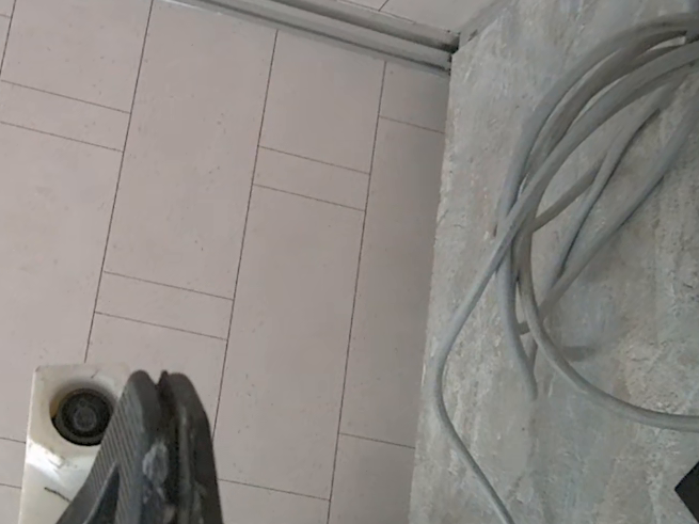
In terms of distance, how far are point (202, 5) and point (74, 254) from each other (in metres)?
0.265

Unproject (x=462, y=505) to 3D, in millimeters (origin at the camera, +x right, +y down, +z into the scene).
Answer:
(80, 180, 605)

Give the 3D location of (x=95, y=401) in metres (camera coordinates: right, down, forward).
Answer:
(-0.071, 0.037, 0.188)

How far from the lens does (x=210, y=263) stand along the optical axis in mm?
674

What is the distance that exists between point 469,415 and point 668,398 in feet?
0.613

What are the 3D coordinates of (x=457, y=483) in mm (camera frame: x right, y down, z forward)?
(78, 168, 617)

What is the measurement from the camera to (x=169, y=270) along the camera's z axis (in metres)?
0.658

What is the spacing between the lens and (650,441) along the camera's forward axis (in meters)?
0.463

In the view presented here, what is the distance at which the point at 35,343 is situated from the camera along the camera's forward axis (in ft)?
1.970

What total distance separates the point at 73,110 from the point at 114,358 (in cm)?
22.3

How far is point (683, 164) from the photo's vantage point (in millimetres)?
482

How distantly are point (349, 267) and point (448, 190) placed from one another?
0.378 ft

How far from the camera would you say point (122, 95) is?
2.169 ft

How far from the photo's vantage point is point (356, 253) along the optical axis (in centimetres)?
73.3

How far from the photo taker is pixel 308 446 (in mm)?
689

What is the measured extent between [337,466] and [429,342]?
14.0 cm

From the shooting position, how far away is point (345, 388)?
710 mm

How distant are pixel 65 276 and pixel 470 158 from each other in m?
0.371
